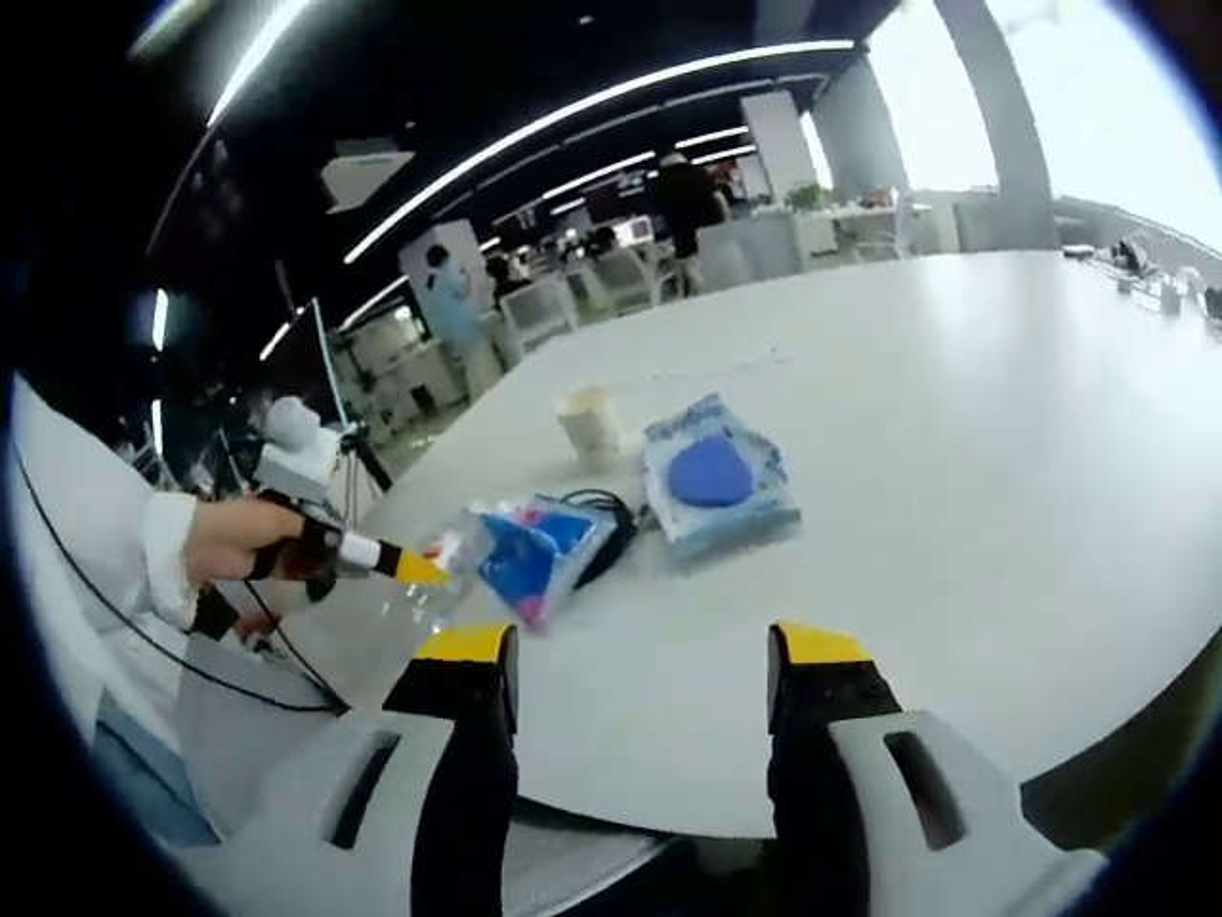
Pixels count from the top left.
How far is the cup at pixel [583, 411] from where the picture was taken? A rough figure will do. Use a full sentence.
The cup at pixel [583, 411] lies at roughly 42 centimeters from the camera.
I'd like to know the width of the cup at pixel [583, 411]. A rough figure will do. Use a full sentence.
In reality, the cup at pixel [583, 411] is 6 centimeters wide.
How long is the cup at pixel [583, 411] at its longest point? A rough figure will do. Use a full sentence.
The real-world length of the cup at pixel [583, 411] comes to approximately 10 centimeters.
